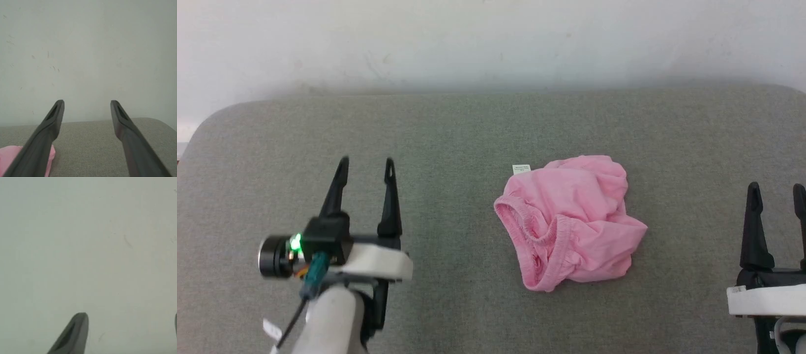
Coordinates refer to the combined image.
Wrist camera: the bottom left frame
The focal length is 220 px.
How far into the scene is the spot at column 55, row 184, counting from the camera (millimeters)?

486

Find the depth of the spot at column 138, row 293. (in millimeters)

514

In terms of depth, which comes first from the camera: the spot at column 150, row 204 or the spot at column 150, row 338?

spot at column 150, row 204

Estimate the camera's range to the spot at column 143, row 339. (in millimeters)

544

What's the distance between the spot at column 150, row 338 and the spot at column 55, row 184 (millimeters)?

413

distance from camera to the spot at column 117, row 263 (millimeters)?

504

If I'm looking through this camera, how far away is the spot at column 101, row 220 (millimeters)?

486

